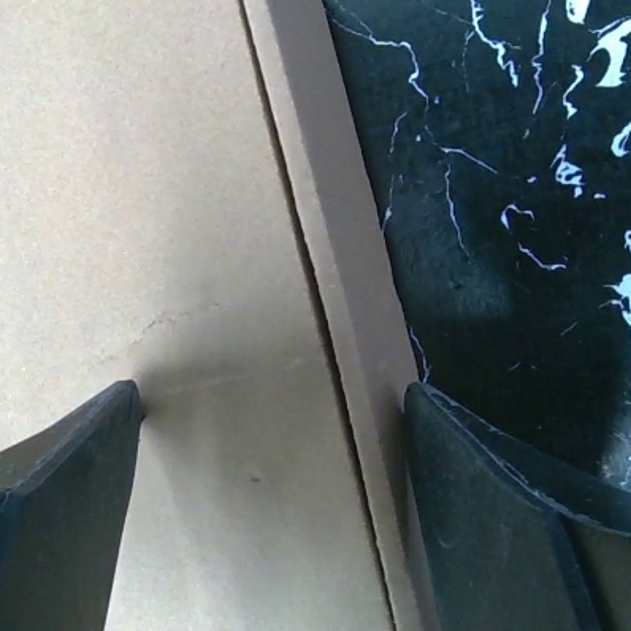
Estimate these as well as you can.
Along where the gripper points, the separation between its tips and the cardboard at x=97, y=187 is 4 cm.
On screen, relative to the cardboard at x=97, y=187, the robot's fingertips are lower.
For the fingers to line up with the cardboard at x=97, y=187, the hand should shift 4 cm left.
